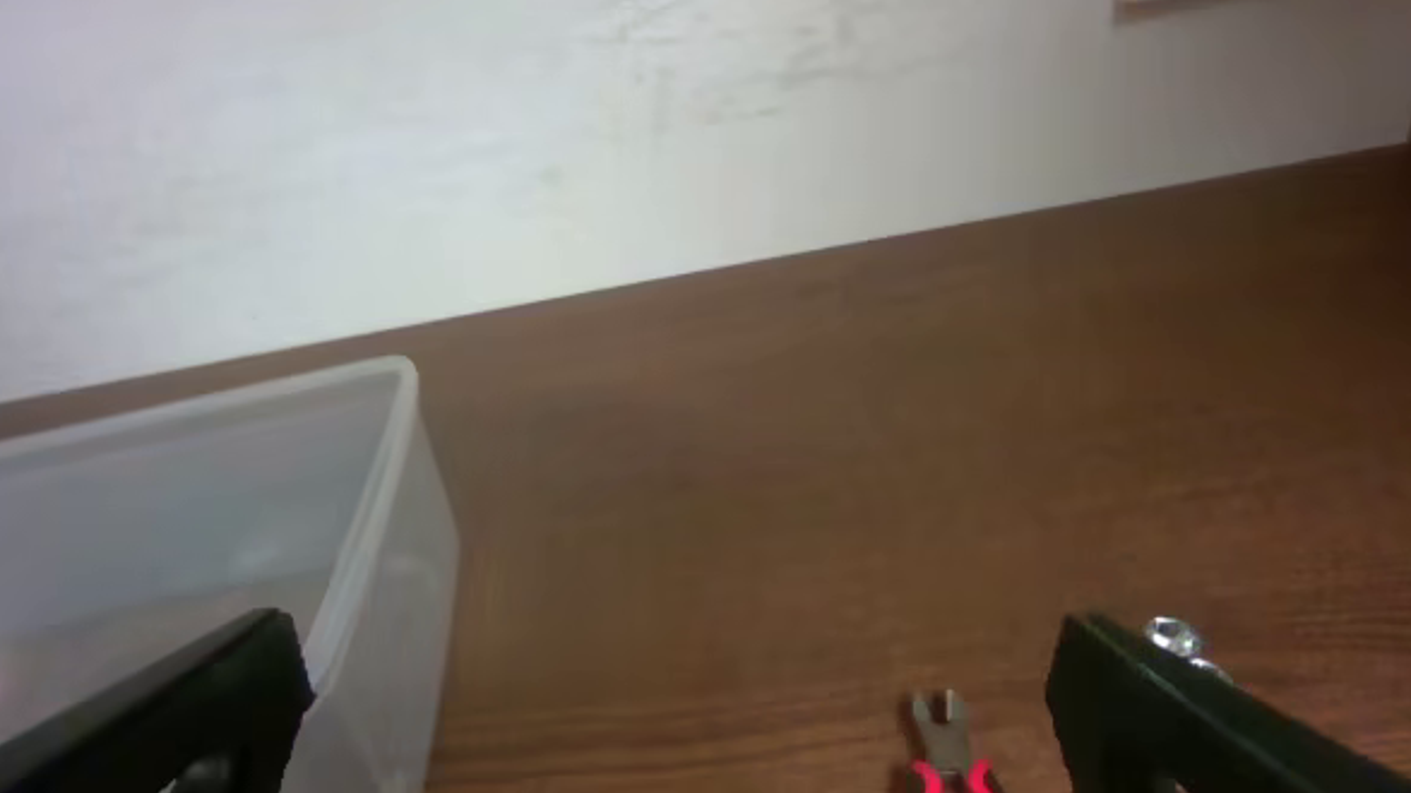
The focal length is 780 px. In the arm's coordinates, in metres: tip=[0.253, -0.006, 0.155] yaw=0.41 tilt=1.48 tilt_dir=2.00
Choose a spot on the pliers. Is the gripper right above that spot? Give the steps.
Pliers: at (945, 717)
Where the gripper would land: below the image
Gap right in the image ≈ 0.062 m
Gap up in the image ≈ 0.101 m
Image right, in the arm's axes = (cos(yaw), sin(yaw)) = (cos(0.41), sin(0.41)) = (0.917, 0.399)
Image up, in the arm's axes = (-sin(yaw), cos(yaw)) = (-0.399, 0.917)
Move = gap right × image right + gap up × image up = 0.062 × (0.917, 0.399) + 0.101 × (-0.399, 0.917) = (0.017, 0.117) m
Goal = tip + move = (0.253, -0.006) + (0.017, 0.117) = (0.270, 0.111) m
Distance to move = √(0.017² + 0.117²) = 0.118 m
Lined up (within 0.02 m)? 0.118 ≥ 0.02, so no
